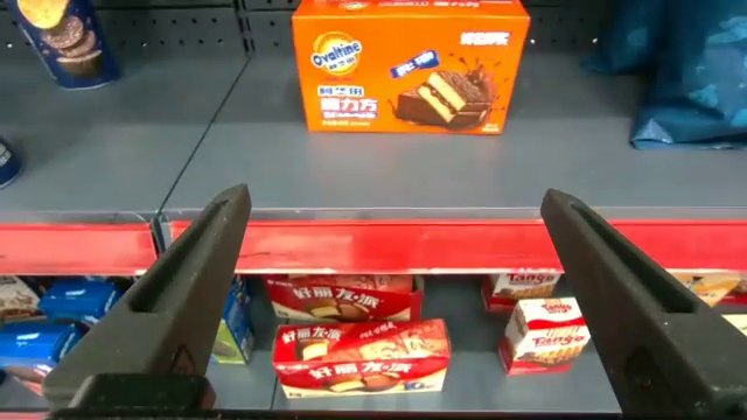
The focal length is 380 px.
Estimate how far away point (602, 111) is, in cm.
36.9
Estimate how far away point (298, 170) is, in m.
0.315
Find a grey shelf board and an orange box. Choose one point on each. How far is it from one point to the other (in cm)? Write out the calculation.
Grey shelf board: at (320, 175), depth ≈ 30.9 cm
Orange box: at (409, 63), depth ≈ 32.5 cm
Difference in the image plane ≈ 12.2 cm
Depth difference = 32.5 - 30.9 = 1.6 cm
Total distance = √(difference in the image plane² + depth difference²) = √(12.2² + 1.6²) = 12.3 cm
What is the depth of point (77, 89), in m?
0.422
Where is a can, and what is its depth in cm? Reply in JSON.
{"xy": [58, 22], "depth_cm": 38.2}
